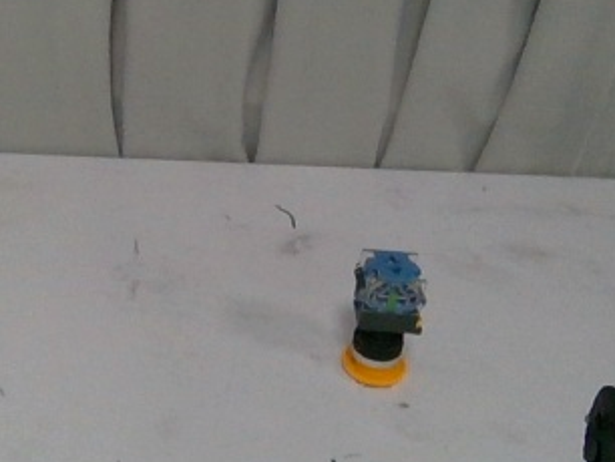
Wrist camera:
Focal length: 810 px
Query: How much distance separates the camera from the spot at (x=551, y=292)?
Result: Roughly 23.5 inches
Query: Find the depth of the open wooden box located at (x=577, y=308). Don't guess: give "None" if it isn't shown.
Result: None
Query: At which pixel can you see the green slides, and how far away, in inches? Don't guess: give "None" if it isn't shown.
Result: None
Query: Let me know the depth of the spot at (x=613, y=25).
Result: Roughly 25.1 inches
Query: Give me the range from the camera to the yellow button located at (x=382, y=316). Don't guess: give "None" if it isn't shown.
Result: Roughly 18.2 inches
